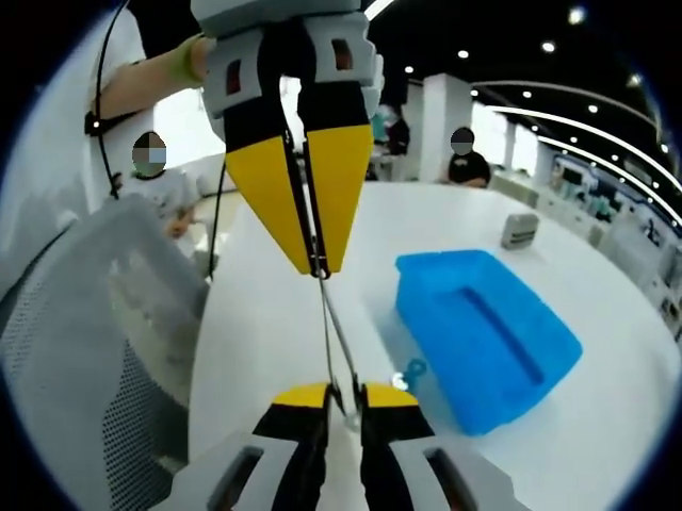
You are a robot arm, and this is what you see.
The depth of point x=517, y=384 is 135 mm.
Checking the table at x=260, y=318 against the blue container at x=447, y=367, the farther from the camera turns out to be the table.
In the comparison between point x=248, y=447 and point x=451, y=368, the closer to the camera is point x=248, y=447.
The estimated depth of point x=286, y=355 from the camera is 176 mm.
Of point x=424, y=282 and point x=298, y=373, the one in front from the camera's view is point x=298, y=373.
The camera sees point x=401, y=158 at a depth of 2139 mm.
The actual distance between the blue container at x=447, y=367 and the table at x=260, y=318 is close to 174 mm.
The 3D distance between point x=401, y=158 and point x=248, y=447 comes to 2528 mm.
